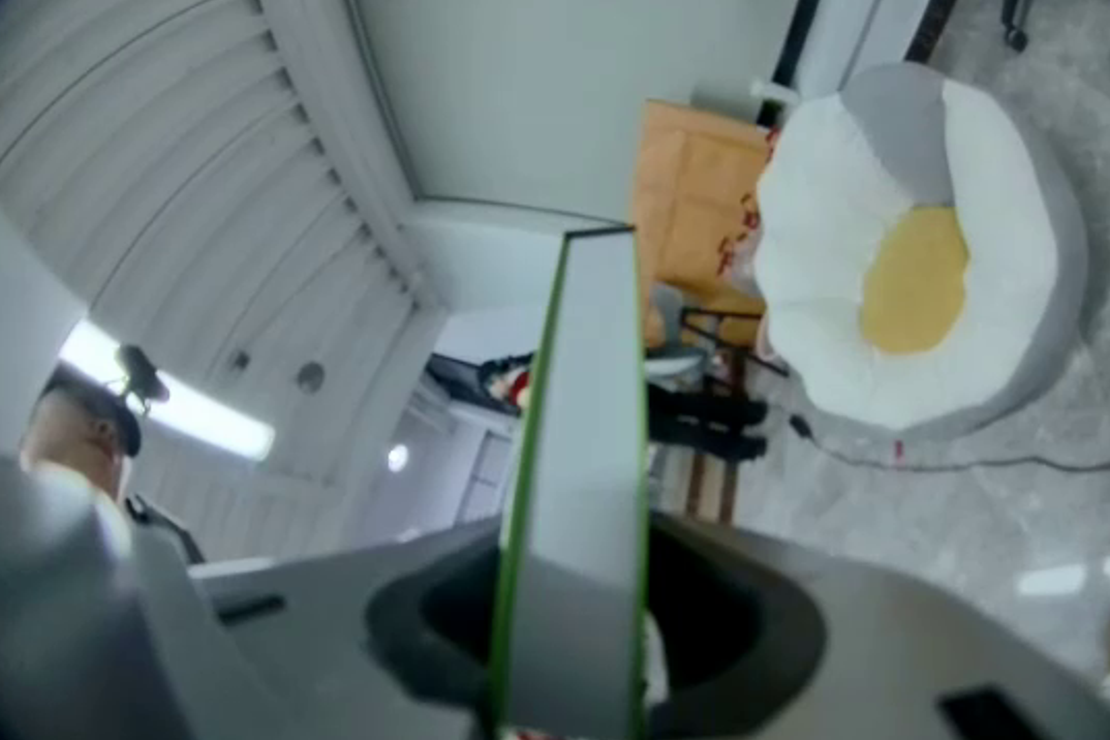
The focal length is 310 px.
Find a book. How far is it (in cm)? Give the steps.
Location: (577, 466)
Endpoints: (515, 489), (645, 491)
Size in the image = √((645 - 515)² + (491 - 489)²) = 130 px
Actual size ≈ 3.7 cm
Distance = focal length × actual size / size in the image = 310 × 3.7 / 130 = 8.8 cm
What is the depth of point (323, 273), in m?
1.679
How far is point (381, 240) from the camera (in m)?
2.070
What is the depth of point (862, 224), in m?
0.642
